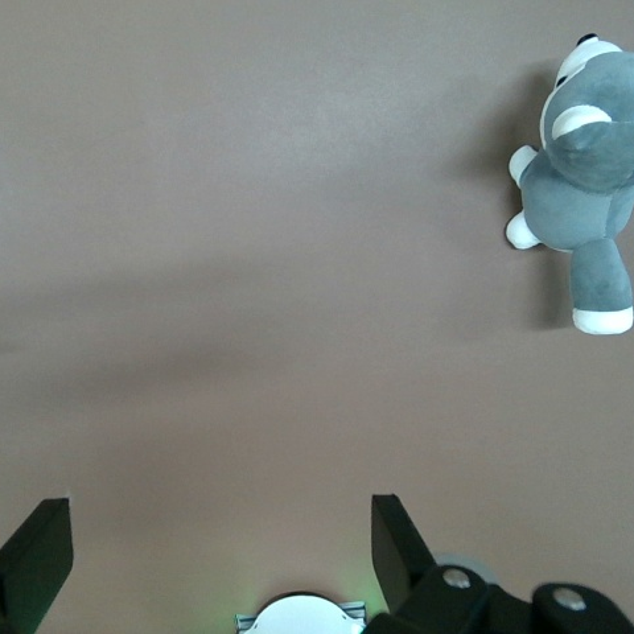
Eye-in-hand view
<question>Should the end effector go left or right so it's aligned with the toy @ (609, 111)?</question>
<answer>Right</answer>
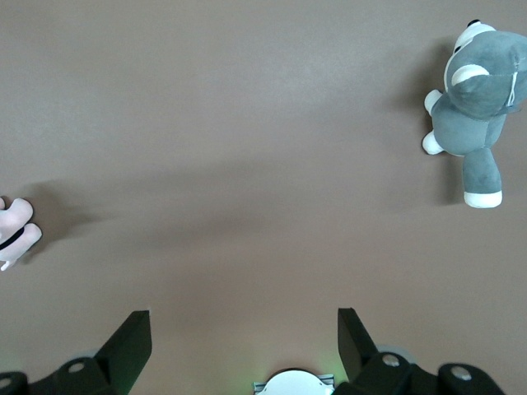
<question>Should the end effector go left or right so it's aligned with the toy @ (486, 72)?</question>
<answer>Right</answer>
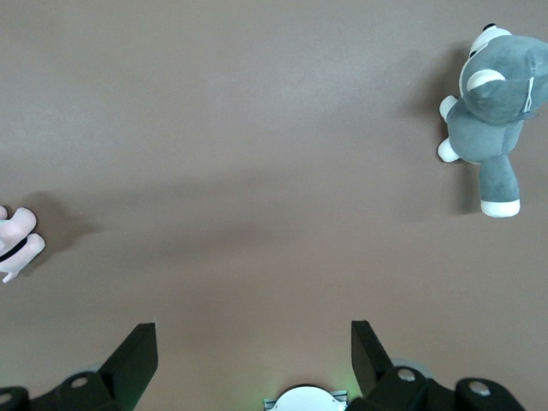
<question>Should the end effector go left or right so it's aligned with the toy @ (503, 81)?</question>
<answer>Right</answer>
